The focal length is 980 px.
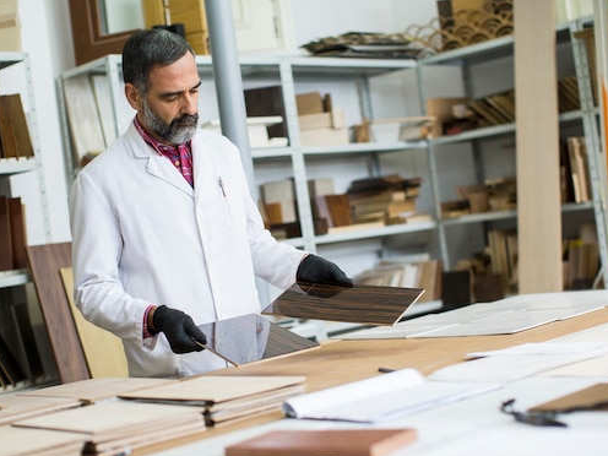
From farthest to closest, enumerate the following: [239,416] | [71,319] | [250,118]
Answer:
[250,118]
[71,319]
[239,416]

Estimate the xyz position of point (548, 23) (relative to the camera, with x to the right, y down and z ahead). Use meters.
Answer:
(1.17, -0.98, 4.73)

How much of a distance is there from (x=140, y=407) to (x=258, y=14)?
12.0 feet

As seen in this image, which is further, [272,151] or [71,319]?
[272,151]

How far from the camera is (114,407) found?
1.62m

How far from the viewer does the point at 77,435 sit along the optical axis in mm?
1373

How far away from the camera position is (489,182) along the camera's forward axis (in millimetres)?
5291

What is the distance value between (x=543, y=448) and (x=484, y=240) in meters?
4.81

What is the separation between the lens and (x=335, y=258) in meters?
5.55

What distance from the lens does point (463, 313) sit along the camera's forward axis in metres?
2.78

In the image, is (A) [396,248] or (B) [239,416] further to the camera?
(A) [396,248]

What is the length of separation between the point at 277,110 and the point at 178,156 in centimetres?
235

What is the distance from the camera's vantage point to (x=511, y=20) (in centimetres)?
512

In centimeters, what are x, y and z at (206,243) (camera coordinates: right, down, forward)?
(-26, 4, 258)

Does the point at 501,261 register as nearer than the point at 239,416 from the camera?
No

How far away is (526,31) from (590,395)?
3.71m

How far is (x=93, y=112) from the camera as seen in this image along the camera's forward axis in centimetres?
457

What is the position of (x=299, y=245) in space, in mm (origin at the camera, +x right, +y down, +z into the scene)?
(-22, 89, 4926)

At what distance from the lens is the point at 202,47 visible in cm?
460

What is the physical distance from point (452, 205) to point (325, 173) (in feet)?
2.43

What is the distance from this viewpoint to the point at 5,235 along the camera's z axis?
154 inches

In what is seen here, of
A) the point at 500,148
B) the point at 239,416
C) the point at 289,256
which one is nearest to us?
the point at 239,416

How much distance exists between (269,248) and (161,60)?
0.61m
